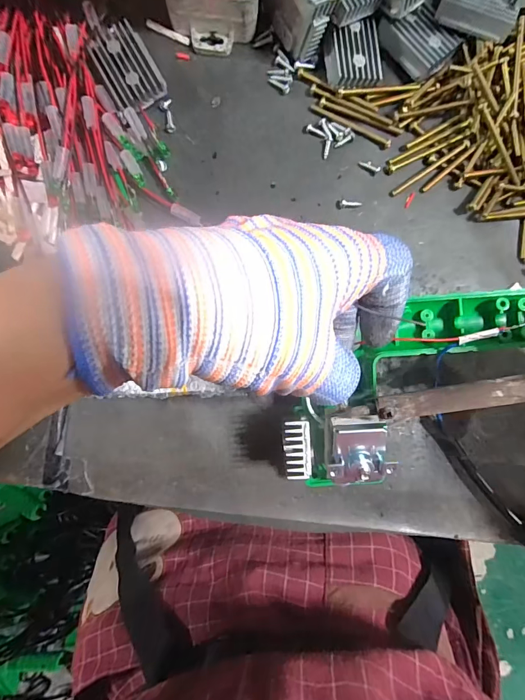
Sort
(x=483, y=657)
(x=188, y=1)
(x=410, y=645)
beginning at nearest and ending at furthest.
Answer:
1. (x=188, y=1)
2. (x=410, y=645)
3. (x=483, y=657)

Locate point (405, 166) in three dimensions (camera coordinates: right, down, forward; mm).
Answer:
(95, -122, 259)

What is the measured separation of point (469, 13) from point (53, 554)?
1183mm

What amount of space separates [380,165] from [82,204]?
7.58 inches

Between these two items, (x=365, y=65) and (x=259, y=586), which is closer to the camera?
(x=365, y=65)

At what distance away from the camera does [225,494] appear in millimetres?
248

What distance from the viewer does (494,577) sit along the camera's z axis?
1037mm

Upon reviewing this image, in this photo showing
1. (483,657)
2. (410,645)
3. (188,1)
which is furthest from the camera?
(483,657)

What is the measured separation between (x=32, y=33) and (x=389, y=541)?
43.9 centimetres

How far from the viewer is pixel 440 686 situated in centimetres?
20.2

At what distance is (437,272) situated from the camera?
0.850 feet

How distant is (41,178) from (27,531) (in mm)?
856

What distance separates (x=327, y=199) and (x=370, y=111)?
0.204ft

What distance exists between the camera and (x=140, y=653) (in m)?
0.28

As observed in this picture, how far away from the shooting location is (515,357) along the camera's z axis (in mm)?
259

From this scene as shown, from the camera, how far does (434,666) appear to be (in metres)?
0.21

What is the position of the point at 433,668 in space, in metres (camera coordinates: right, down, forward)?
(0.093, 0.174, 0.212)

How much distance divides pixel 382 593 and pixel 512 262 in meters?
0.25

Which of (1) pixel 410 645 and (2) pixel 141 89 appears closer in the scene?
(2) pixel 141 89

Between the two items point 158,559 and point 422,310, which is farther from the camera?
point 158,559

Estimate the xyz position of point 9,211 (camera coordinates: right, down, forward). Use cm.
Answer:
(-15.7, -8.6, 24.1)

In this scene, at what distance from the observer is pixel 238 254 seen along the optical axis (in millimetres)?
115

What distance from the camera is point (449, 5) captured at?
0.775 ft
